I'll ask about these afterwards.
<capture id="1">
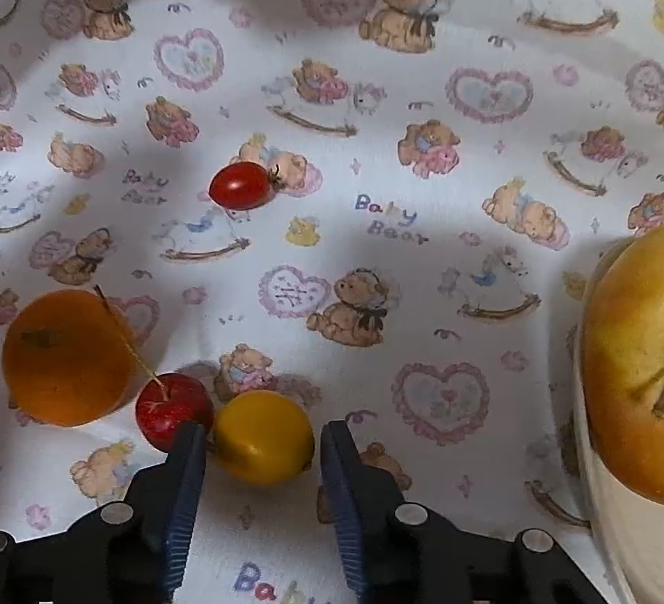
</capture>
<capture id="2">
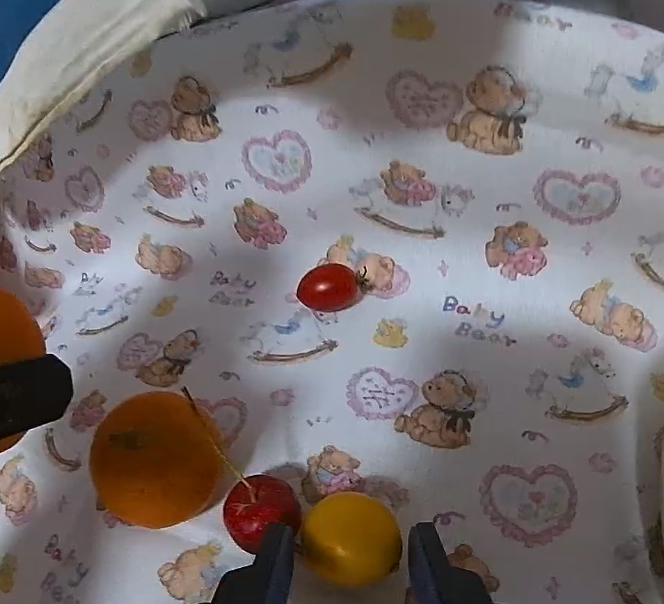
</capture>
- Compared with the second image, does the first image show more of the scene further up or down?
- Down.
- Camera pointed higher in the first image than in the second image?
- No.
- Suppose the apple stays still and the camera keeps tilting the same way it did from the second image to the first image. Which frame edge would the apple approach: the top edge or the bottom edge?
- The top edge.
